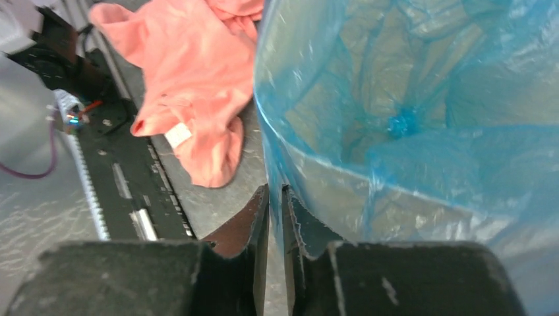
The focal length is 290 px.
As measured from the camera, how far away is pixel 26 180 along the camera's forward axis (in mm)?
487

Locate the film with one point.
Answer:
(409,99)

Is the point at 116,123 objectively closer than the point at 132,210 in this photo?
No

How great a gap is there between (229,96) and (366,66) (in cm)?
21.9

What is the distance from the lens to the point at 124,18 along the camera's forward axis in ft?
1.787

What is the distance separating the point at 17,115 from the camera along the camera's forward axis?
0.546m

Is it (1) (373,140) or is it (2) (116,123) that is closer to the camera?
(1) (373,140)

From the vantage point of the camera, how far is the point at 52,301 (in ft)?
0.097

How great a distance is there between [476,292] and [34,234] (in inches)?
23.31

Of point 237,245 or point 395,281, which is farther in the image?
point 237,245

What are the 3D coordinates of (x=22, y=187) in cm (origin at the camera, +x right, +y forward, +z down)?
(-43.7, 48.4, 4.8)

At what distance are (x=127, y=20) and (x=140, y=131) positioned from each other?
283 mm

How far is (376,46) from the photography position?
0.257m

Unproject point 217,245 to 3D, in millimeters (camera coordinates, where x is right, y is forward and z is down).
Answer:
(-16, 74, 23)

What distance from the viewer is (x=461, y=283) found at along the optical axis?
1.20 inches

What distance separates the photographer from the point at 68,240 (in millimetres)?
432

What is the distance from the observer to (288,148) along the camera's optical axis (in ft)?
0.390

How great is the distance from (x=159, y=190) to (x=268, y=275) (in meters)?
0.205
